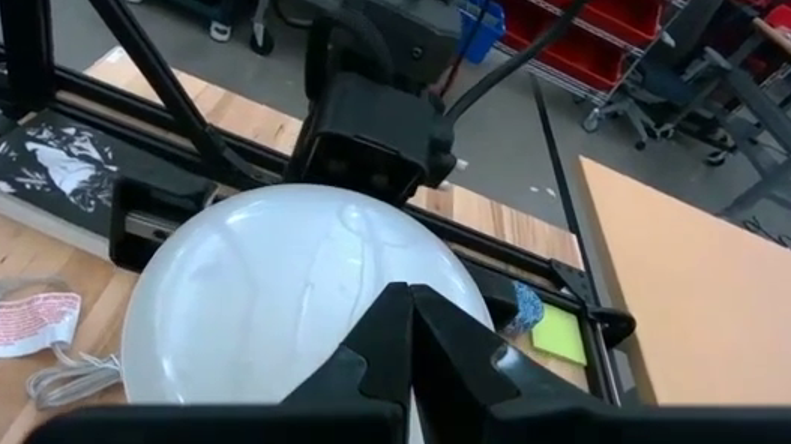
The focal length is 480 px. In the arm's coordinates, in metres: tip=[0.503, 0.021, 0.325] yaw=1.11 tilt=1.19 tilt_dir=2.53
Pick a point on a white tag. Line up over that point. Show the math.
White tag: pixel (30, 323)
Going straight down, the gripper lands: below the image
Offset right in the image: about -0.174 m
Offset up in the image: about 0.140 m
Image right, in the arm's axes = (cos(yaw), sin(yaw)) = (cos(1.11), sin(1.11)) = (0.445, 0.896)
Image up, in the arm's axes = (-sin(yaw), cos(yaw)) = (-0.896, 0.445)
Move = offset right * image right + offset up * image up = -0.174 * (0.445, 0.896) + 0.140 * (-0.896, 0.445) = (-0.203, -0.094) m
Target = tip + move = (0.503, 0.021) + (-0.203, -0.094) = (0.300, -0.073) m
Distance to move = sqrt((-0.203)^2 + (-0.094)^2) = 0.224 m
Lined up before the move (within 0.02 m)? 0.224 >= 0.02, so no
